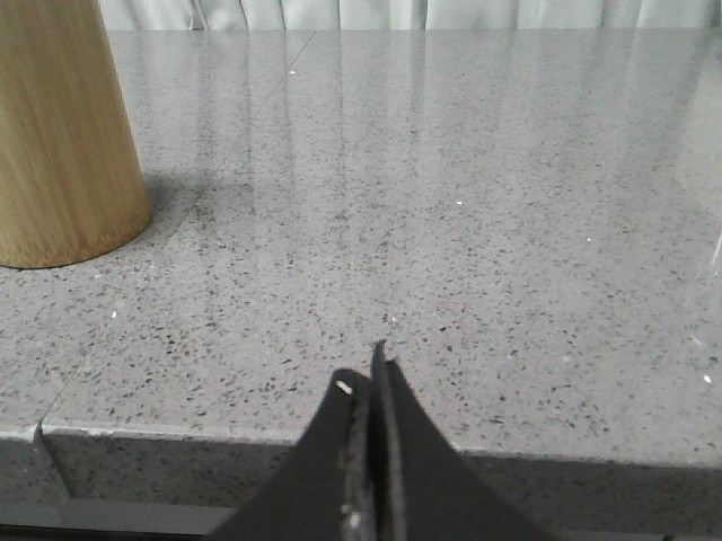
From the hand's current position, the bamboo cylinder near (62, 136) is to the left.
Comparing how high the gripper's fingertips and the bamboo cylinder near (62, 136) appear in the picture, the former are lower.
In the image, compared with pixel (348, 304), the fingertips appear lower.
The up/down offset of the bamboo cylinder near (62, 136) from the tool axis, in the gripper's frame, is 3.5 centimeters up.
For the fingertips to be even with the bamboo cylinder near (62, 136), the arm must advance 14.1 centimeters.
